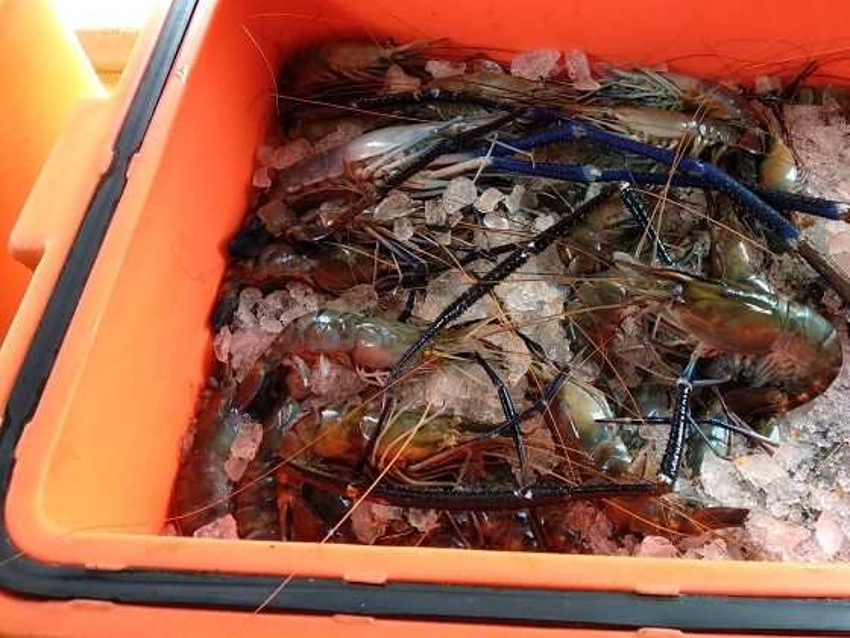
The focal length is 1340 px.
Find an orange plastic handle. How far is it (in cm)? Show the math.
Location: (64, 183)
Edge pixels: (23, 263), (108, 99)
Span in pixels = sqrt((108 - 23)^2 + (263 - 99)^2) = 185 px
Actual span: about 11.0 cm
Depth = focal length * actual span / span in pixels = 1340 * 11.0 / 185 = 79.7 cm
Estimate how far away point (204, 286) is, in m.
0.879
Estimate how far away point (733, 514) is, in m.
0.794
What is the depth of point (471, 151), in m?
0.944
